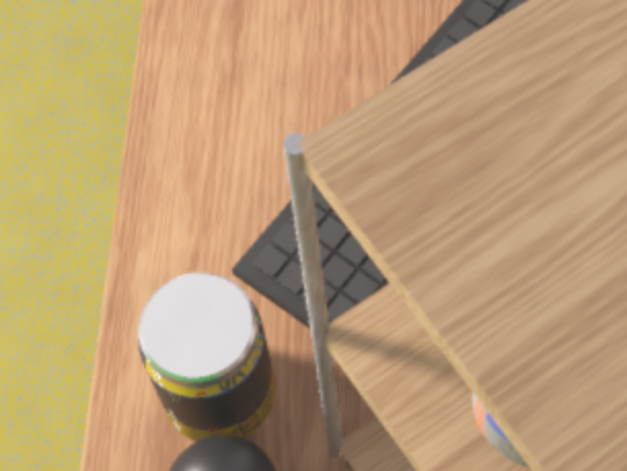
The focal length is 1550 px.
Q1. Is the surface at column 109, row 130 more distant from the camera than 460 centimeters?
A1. nope

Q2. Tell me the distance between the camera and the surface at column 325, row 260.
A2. 99.3 centimeters

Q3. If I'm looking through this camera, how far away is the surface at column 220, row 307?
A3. 86.7 centimeters

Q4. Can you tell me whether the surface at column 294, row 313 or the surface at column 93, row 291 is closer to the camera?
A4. the surface at column 294, row 313

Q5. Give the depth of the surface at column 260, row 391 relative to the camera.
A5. 91.5 centimeters

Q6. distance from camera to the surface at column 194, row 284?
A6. 87.3 centimeters

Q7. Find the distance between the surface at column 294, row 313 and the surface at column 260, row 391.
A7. 8.1 centimeters

